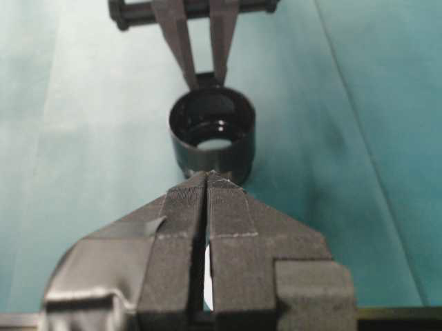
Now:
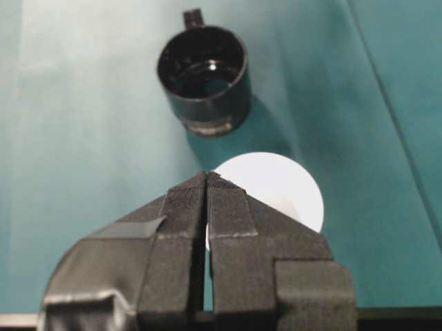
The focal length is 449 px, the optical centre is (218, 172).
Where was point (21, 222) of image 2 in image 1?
[24, 271]
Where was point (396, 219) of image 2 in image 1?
[387, 296]
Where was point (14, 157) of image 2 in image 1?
[25, 208]
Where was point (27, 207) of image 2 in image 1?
[32, 257]
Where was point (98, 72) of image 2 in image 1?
[115, 137]
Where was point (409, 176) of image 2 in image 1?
[400, 255]
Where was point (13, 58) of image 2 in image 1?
[37, 118]
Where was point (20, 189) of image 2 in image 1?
[27, 239]
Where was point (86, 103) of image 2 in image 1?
[100, 164]
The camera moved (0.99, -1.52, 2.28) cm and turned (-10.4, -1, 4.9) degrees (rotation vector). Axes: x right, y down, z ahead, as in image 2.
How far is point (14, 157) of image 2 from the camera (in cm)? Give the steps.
In image 1: (25, 208)
Lens distortion: small
With the camera's turn undone = (25, 208) rotated by (10.4, 1, -4.9) degrees = (35, 142)
Shift in x = 35 - 14 = 21 px
Pixels from centre = 35 - 218 = -183 px
Depth = (focal length × move right - pixels from centre × move ahead) / shift = (449 × 0.99 - (-183) × 2.28) / 21 = (444.51 - (-417.24)) / 21 = 861.75 / 21 = 41.0 cm
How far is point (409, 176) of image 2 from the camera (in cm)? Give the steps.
In image 1: (400, 255)
Lens distortion: small
With the camera's turn undone = (400, 255) rotated by (10.4, 1, -4.9) degrees = (410, 157)
Shift in y = 157 - 176 = -19 px
Pixels from centre = 157 - 172 = -15 px
Depth = (focal length × move down - pixels from centre × move ahead) / shift = (449 × (-1.52) - (-15) × 2.28) / (-19) = (-682.48 - (-34.2)) / (-19) = -648.28 / (-19) = 34.1 cm
